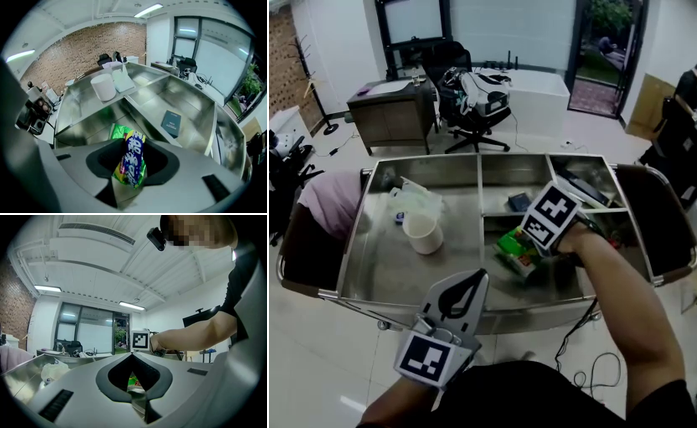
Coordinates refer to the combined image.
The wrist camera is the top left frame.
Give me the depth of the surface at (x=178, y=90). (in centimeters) 24.1cm
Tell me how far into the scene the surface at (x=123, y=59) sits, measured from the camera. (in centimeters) 216.2cm
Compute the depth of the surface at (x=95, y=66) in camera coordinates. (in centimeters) 247.6cm
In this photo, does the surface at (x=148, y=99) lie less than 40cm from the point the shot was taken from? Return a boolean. true
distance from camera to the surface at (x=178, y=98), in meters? 0.244m
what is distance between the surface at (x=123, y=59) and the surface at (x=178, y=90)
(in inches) 104.9in
